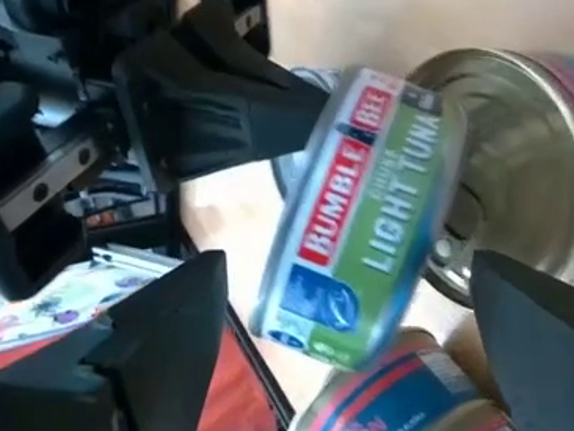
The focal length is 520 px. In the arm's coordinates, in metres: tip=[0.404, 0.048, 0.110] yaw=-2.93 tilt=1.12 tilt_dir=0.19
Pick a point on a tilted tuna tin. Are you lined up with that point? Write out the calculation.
Tilted tuna tin: at (361, 218)
Where the gripper would land if it went straight down: (417, 259)
Gap right in the picture ≈ -0.010 m
Gap up in the picture ≈ 0.008 m
Picture right, in the arm's axes = (cos(yaw), sin(yaw)) = (cos(-2.93), sin(-2.93)) = (-0.978, -0.210)
Picture up, in the arm's axes = (-sin(yaw), cos(yaw)) = (0.210, -0.978)
Move = gap right * picture right + gap up * picture up = -0.010 * (-0.978, -0.210) + 0.008 * (0.210, -0.978) = (0.011, -0.006) m
New position = tip + move = (0.404, 0.048) + (0.011, -0.006) = (0.415, 0.042) m
Distance to move = sqrt(0.011^2 + (-0.006)^2) = 0.013 m
Lined up (within 0.02 m)? 0.013 < 0.02, so yes
